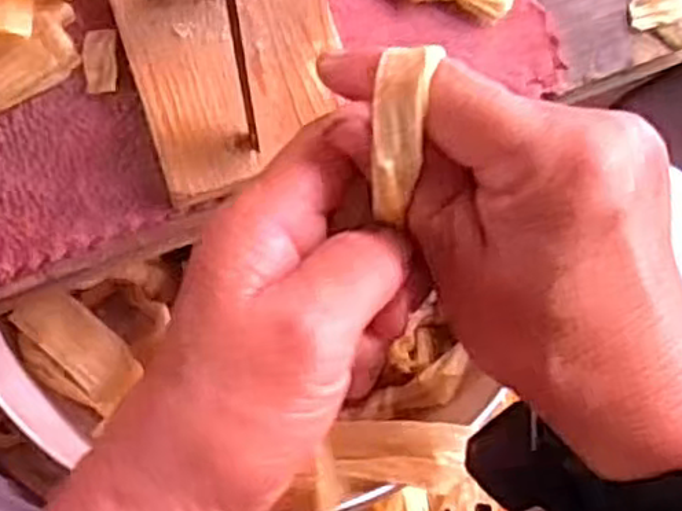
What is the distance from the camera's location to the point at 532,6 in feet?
1.35

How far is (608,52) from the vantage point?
0.42 meters

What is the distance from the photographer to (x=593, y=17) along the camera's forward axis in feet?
1.39

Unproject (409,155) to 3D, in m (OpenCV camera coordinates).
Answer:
(0.017, -0.028, 0.246)

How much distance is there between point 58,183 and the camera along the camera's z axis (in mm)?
377

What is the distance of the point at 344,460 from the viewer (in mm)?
427

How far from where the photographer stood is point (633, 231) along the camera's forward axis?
0.25 metres

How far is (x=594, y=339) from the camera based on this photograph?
253 millimetres

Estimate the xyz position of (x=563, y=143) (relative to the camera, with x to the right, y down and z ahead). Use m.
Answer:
(0.054, -0.029, 0.235)

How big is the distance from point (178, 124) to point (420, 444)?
18.3cm

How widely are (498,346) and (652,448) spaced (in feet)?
0.16

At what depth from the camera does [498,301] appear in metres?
0.25

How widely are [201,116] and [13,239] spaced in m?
0.10

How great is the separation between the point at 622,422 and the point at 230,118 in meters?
0.20

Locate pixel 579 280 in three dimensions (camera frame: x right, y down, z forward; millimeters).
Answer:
(61, 6, 246)

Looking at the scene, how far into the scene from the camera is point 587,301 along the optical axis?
0.25 metres

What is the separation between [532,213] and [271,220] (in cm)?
6.8
